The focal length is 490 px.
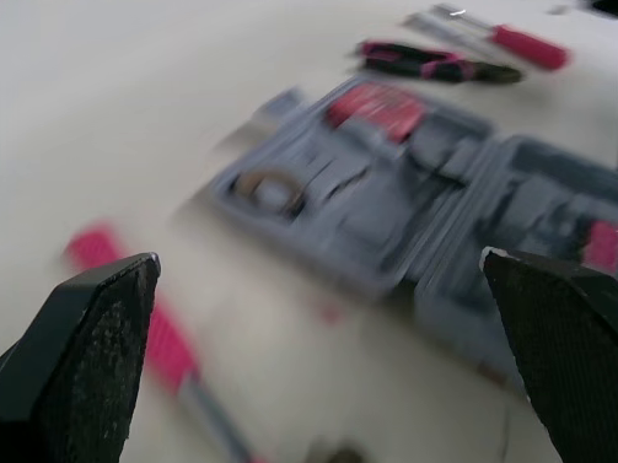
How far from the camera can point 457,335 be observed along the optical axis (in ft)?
0.710

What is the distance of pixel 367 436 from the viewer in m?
0.187

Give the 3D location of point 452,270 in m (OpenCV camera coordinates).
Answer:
(0.069, 0.019, 0.242)

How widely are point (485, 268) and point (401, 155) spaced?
0.211 m

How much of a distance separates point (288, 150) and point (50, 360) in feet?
0.776

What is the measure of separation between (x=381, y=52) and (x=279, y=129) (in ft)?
0.619

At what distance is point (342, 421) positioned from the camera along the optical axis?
7.45 inches

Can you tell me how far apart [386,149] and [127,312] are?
252 mm

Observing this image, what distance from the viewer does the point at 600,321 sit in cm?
7.1

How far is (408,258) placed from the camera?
0.790ft

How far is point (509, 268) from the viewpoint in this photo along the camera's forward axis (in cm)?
9.8

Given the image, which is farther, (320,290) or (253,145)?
(253,145)

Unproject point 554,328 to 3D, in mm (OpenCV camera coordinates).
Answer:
(40, 16, 82)

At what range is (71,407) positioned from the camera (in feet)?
0.202

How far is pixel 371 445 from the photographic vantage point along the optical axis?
185 mm

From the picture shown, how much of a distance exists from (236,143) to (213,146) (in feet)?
0.050

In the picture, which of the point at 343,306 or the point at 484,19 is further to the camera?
the point at 484,19

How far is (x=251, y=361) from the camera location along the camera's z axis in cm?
19.9

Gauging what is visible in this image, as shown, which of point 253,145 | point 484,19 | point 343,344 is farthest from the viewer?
point 484,19

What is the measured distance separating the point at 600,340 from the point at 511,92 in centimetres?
41.0

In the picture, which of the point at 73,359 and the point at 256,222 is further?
the point at 256,222

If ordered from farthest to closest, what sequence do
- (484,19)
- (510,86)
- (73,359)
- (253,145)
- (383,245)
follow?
(484,19)
(510,86)
(253,145)
(383,245)
(73,359)

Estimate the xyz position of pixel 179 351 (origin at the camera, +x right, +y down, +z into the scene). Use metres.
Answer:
(-0.052, 0.049, 0.196)
